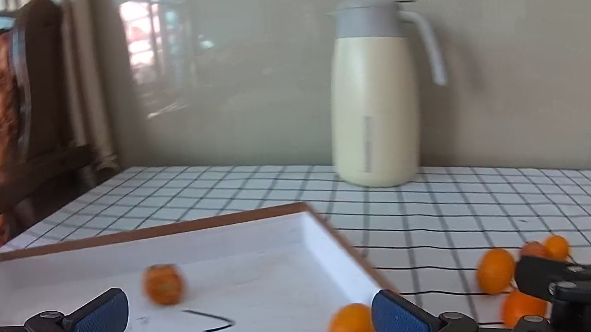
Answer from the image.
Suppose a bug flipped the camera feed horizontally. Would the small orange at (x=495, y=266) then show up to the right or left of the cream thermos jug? Left
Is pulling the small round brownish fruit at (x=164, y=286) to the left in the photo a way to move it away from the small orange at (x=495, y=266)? Yes
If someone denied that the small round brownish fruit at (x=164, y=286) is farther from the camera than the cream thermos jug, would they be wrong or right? Right
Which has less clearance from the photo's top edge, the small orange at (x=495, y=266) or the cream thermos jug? The cream thermos jug
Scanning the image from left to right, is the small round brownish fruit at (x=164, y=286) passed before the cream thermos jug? Yes
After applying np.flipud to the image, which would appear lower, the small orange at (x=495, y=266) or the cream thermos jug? The cream thermos jug
